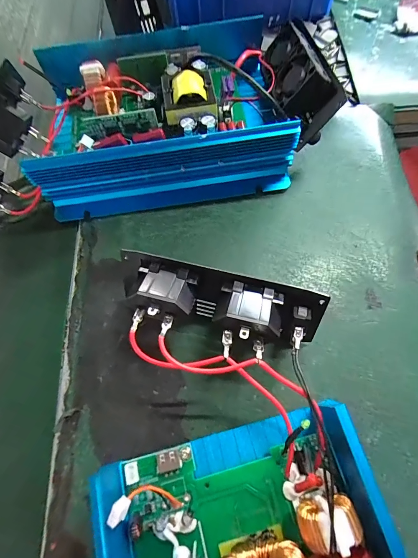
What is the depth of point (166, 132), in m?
0.25
